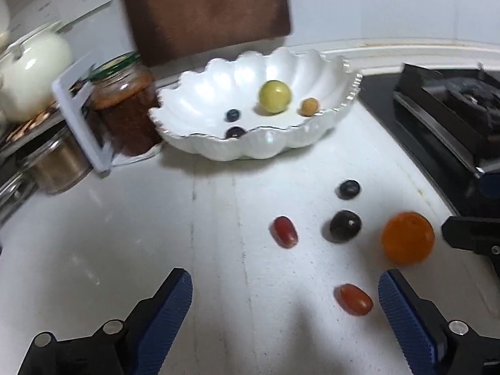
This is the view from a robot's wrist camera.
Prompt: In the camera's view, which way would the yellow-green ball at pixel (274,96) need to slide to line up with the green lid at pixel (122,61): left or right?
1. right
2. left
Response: 2

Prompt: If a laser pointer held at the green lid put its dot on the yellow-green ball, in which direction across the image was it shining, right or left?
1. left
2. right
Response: 2

